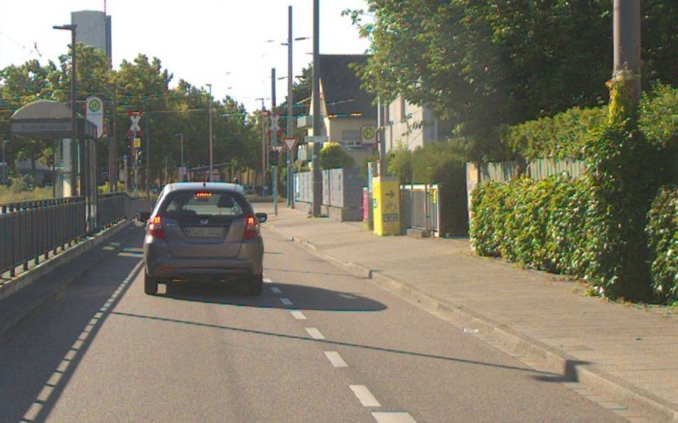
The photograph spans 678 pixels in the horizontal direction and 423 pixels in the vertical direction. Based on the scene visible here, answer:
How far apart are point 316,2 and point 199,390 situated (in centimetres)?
4598

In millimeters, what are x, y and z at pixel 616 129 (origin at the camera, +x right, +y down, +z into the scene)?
(3289, -937, 15993)

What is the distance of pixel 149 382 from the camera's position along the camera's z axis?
10041 mm

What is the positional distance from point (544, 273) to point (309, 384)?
10488 millimetres

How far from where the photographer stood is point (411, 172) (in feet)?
120

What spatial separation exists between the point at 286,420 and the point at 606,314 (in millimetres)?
6630

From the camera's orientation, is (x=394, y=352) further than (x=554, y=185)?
No

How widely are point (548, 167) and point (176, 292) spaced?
6.52 m

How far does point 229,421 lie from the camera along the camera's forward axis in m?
8.50

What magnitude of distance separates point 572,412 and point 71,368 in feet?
13.5

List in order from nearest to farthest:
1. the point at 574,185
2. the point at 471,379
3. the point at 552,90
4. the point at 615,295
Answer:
the point at 471,379 → the point at 615,295 → the point at 574,185 → the point at 552,90

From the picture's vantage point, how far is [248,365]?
11042 mm

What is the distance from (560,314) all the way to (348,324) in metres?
2.27

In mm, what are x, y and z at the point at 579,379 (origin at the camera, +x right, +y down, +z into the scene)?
(1912, 1274, 10741)

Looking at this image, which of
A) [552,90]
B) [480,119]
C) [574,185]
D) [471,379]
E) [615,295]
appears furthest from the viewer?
[480,119]

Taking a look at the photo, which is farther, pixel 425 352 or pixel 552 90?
pixel 552 90

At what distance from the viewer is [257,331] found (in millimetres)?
13634

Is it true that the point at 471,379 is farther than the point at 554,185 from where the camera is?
No

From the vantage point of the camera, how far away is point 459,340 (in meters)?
13.2

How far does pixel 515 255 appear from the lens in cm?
2314

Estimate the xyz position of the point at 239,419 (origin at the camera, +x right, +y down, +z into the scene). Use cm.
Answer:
(-65, 129, 858)

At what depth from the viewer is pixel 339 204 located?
50.3m

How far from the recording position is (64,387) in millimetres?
9759
